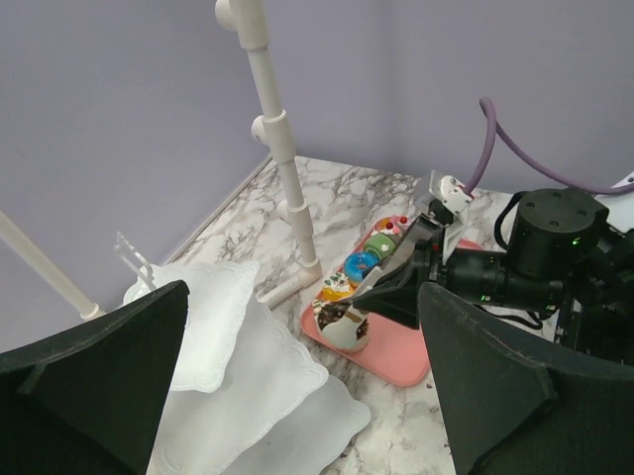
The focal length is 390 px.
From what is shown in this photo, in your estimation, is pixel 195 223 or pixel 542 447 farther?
pixel 195 223

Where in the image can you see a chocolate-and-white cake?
[344,323]

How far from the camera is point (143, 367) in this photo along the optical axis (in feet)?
0.363

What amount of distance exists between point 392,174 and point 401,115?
0.135 meters

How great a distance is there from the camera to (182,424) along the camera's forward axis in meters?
0.422

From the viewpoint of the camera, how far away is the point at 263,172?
1.001 meters

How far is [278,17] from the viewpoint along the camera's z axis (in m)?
0.812

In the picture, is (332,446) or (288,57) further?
(288,57)

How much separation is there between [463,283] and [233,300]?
0.224 meters

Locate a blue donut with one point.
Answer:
(359, 263)

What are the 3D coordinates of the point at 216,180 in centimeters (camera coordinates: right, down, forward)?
(-24.4, -14.5, 91.2)

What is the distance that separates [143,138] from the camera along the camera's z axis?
72.1 centimetres

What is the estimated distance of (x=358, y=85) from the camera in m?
0.835

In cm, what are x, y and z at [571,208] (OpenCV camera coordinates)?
(20.9, -2.8, 32.0)

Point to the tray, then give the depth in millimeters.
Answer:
[401,351], 590 millimeters

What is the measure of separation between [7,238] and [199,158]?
393 millimetres

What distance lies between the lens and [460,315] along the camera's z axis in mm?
107

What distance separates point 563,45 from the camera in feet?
1.981

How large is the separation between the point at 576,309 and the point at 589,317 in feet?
0.100
